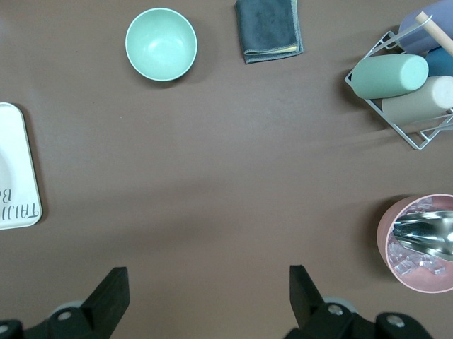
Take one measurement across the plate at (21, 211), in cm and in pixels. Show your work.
Physical size ≈ 24.8 cm
Opposite edges: (20, 111), (20, 227)
Size in pixels = 227 - 111 = 116 px
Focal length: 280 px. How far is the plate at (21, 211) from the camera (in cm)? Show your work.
Depth = focal length × physical size / size in pixels = 280 × 24.8 / 116 = 59.9 cm
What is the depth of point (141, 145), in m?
0.585
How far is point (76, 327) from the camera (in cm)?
9.5
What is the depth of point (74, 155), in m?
0.585
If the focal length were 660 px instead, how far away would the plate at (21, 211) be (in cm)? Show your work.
Depth = focal length × physical size / size in pixels = 660 × 24.8 / 116 = 141.1 cm
